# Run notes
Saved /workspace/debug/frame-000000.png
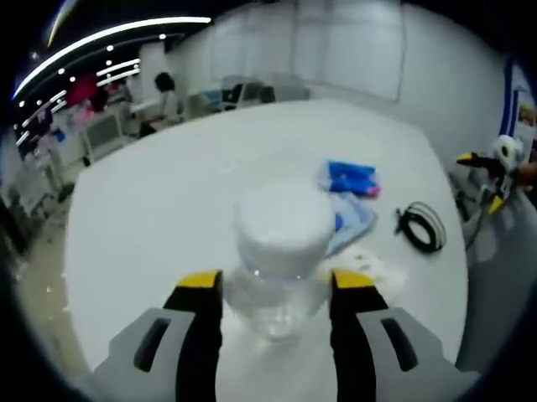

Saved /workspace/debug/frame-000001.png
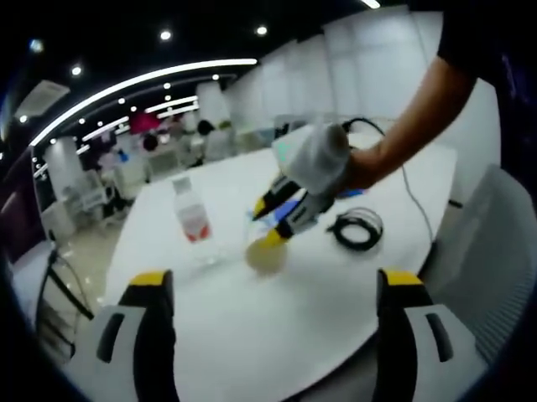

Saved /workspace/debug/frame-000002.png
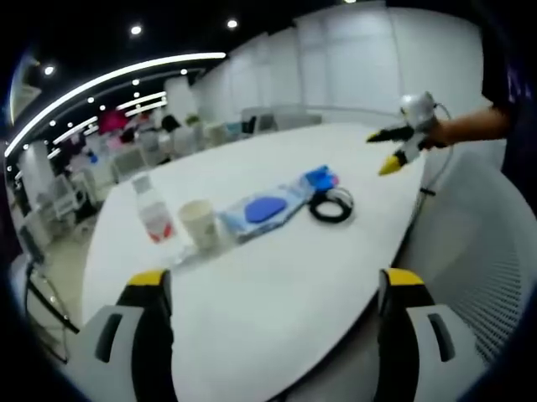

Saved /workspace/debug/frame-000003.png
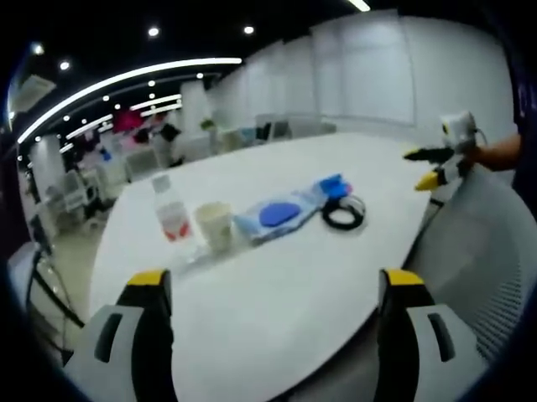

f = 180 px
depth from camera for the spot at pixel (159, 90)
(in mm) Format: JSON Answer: {"estimate_mm": 4277}
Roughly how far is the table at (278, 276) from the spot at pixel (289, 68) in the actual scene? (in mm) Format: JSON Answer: {"estimate_mm": 3677}
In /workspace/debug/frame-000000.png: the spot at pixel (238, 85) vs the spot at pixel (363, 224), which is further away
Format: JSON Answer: {"estimate": "spot at pixel (238, 85)"}
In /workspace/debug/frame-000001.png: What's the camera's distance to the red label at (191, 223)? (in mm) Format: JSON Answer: {"estimate_mm": 275}
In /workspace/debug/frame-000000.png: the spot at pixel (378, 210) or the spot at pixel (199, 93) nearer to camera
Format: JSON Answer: {"estimate": "spot at pixel (378, 210)"}
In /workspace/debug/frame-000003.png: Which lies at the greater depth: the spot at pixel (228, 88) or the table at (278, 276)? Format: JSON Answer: {"estimate": "spot at pixel (228, 88)"}
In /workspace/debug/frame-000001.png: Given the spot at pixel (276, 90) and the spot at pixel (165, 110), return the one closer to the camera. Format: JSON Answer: {"estimate": "spot at pixel (276, 90)"}
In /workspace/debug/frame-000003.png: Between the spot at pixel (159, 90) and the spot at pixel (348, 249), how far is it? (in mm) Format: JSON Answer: {"estimate_mm": 6797}
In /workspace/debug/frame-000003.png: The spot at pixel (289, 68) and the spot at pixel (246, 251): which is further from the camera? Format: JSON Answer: {"estimate": "spot at pixel (289, 68)"}
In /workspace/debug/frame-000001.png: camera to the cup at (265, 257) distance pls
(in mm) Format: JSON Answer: {"estimate_mm": 283}
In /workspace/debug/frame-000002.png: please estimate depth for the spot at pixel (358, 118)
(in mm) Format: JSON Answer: {"estimate_mm": 2089}
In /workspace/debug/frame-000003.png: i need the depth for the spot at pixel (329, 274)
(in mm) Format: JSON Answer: {"estimate_mm": 264}
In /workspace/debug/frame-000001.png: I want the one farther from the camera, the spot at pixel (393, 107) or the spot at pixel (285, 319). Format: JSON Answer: {"estimate": "spot at pixel (393, 107)"}
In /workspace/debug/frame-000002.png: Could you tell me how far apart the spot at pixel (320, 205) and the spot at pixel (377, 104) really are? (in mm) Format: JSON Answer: {"estimate_mm": 2195}
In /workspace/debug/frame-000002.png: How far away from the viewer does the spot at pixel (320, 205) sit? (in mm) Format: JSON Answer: {"estimate_mm": 431}
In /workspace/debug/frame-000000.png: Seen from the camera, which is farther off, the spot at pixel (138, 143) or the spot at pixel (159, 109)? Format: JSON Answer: {"estimate": "spot at pixel (159, 109)"}
